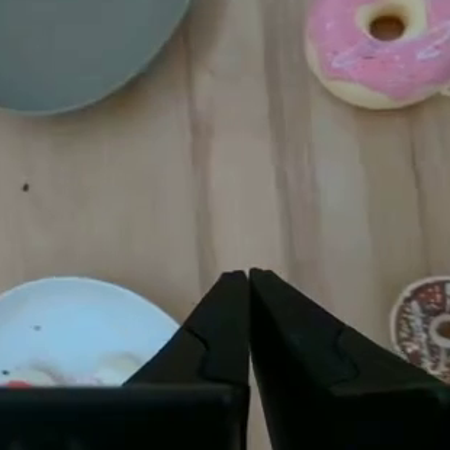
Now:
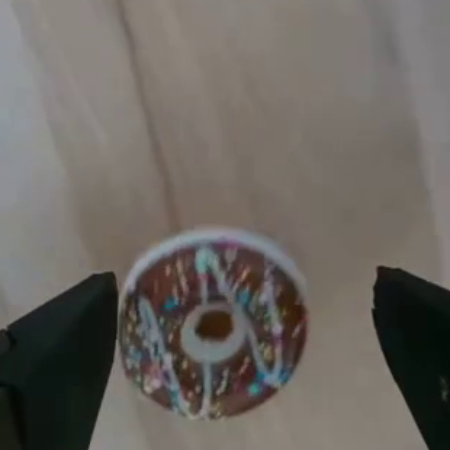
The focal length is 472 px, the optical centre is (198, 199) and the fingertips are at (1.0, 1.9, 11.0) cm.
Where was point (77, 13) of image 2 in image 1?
[391, 160]
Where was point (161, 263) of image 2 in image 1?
[426, 285]
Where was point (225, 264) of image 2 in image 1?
out of view
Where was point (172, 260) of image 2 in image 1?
[432, 285]
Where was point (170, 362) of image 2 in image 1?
[424, 338]
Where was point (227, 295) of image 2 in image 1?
out of view
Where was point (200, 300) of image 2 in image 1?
[445, 310]
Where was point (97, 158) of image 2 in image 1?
[390, 230]
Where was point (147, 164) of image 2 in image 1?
[417, 236]
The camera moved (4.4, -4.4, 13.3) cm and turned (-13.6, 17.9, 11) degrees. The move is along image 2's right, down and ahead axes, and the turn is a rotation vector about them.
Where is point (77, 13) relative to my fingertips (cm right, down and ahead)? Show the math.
Same point in image 1: (391, 160)
Lens distortion: small
Corrected for the turn = (391, 160) rotated by (13.6, -17.9, -11) degrees = (219, 27)
Disparity in x = 219 − 77 = 142 px
Pixels from centre = 219 − 198 = 21 px
Depth = (focal length × move right − pixels from centre × move ahead) ÷ disparity = (472 × 4.4 − 21 × 13.3) ÷ 142 = (2076.8 − 279.3) ÷ 142 = 1797.5 ÷ 142 = 12.7 cm
Right of the camera = (x − centre x) × depth ÷ focal length = (77 − 198) × 12.7 ÷ 472 = -3.3 cm
Down from the camera = (y − centre y) × depth ÷ focal length = (13 − 199) × 12.7 ÷ 472 = -5.0 cm
From the fingertips = (right, down, depth) − fingertips = (-3.3, -5.0, 12.7) − (1.0, 1.9, 11.0) = (-4.3, -6.9, 1.7) cm
Between the fingers? no
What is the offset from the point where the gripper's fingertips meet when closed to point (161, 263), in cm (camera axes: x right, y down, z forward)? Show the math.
Same point in image 1: (426, 285)
Lens distortion: small
Corrected for the turn = (426, 285) rotated by (13.6, -17.9, -11) degrees = (263, 142)
Disparity in y = 142 − 263 = -121 px
Pixels from centre = 142 − 199 = -57 px
Depth = (focal length × move down − pixels from centre × move ahead) ÷ disparity = (472 × (-4.4) − (-57) × 13.3) ÷ (-121) = (-2076.8 − (-758.1)) ÷ (-121) = -1318.7 ÷ (-121) = 10.9 cm
Right of the camera = (x − centre x) × depth ÷ focal length = (161 − 198) × 10.9 ÷ 472 = -0.9 cm
Down from the camera = (y − centre y) × depth ÷ focal length = (263 − 199) × 10.9 ÷ 472 = 1.5 cm
From the fingertips = (right, down, depth) − fingertips = (-0.9, 1.5, 10.9) − (1.0, 1.9, 11.0) = (-1.9, -0.4, -0.1) cm
Between the fingers? yes
